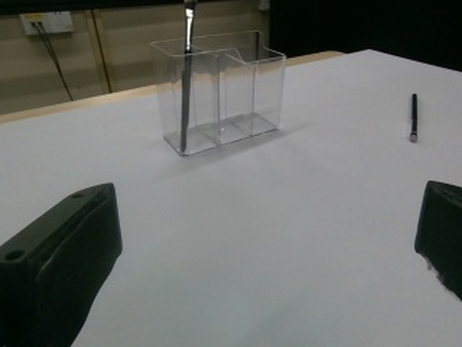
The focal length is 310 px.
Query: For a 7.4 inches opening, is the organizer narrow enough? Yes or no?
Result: Yes
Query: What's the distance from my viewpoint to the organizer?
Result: 11.8 inches
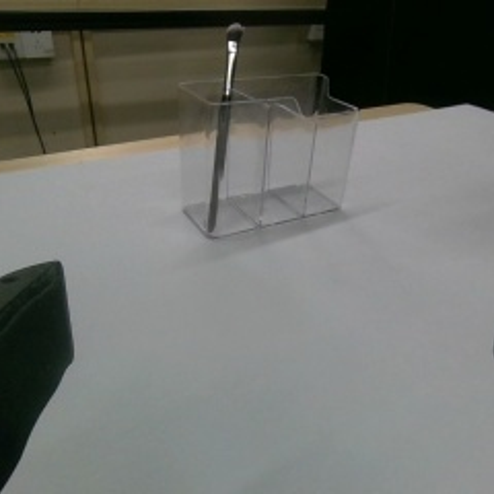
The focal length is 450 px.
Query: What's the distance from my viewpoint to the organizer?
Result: 13.2 inches
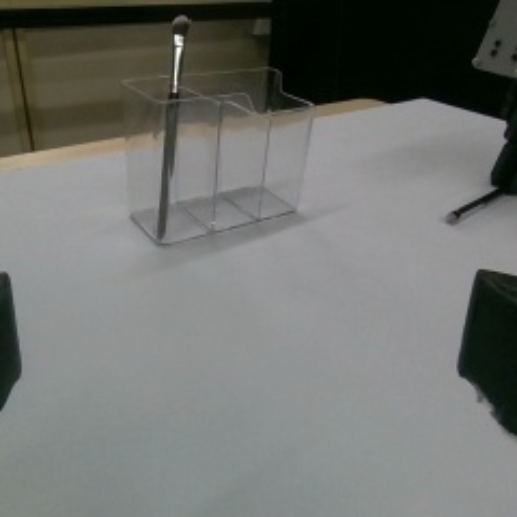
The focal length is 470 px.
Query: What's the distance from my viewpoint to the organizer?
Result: 12.0 inches
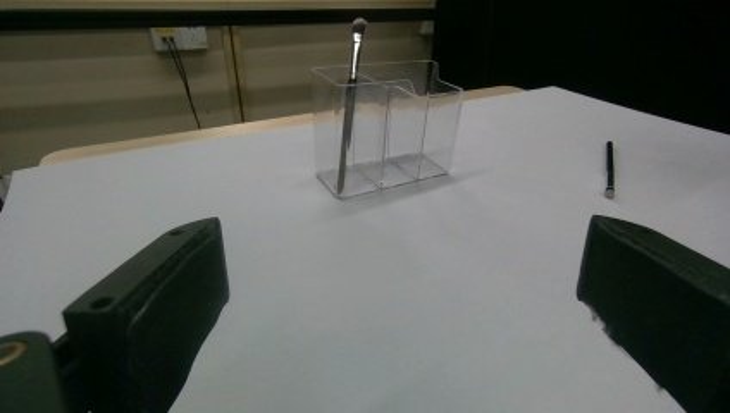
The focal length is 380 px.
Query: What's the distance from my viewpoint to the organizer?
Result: 12.2 inches
